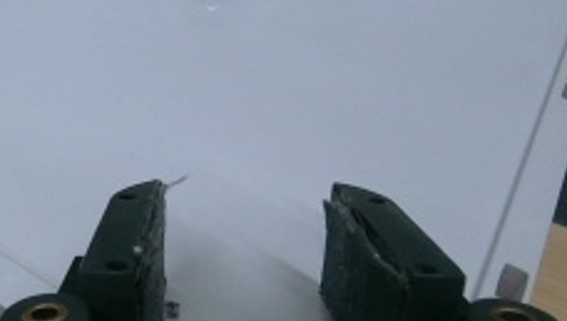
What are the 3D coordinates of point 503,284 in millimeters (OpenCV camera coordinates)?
(44, 25, 114)

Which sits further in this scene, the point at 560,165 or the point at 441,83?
the point at 441,83

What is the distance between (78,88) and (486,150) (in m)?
0.12

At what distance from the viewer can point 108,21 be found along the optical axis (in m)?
0.19

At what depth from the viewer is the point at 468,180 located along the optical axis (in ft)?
0.48

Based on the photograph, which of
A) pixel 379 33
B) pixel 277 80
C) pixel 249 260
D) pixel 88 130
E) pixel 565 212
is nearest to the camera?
pixel 249 260

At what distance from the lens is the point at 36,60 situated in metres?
0.17

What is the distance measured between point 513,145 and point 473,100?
2.1 centimetres

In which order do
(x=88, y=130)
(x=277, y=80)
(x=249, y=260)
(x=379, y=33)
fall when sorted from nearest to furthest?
(x=249, y=260) < (x=88, y=130) < (x=277, y=80) < (x=379, y=33)

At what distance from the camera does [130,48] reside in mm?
176

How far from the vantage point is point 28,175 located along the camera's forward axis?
5.04 inches

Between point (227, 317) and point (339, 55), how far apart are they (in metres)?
0.10

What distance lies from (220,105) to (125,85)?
0.03m

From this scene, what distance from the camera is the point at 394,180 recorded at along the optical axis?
0.14 m

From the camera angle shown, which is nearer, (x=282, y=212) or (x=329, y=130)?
(x=282, y=212)

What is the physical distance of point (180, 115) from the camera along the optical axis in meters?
0.15

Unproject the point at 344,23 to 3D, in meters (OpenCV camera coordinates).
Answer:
(0.020, -0.048, 0.201)

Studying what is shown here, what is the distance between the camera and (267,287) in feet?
0.35

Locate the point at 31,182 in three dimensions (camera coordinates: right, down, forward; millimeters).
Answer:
(-62, 5, 126)

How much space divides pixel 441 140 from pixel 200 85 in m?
0.07

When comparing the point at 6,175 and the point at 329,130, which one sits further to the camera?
the point at 329,130

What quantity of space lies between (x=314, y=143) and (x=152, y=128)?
0.04 metres

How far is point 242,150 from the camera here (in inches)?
5.77
